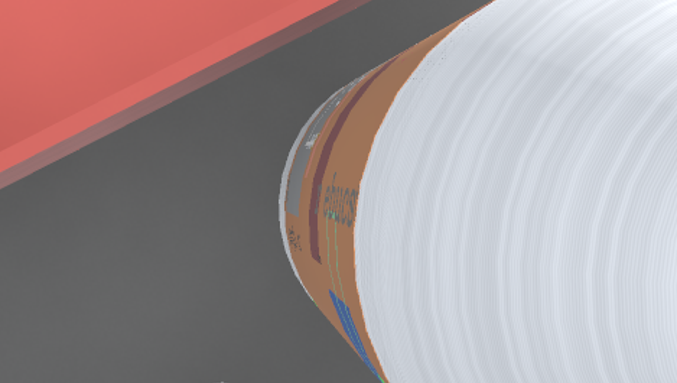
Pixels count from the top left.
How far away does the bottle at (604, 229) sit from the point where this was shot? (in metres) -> 0.07 m
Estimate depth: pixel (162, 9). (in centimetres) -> 20 cm
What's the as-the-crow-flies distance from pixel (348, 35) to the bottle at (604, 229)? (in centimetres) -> 14 cm
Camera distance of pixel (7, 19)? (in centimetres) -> 20 cm
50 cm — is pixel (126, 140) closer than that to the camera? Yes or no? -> yes
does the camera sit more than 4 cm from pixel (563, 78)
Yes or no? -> yes
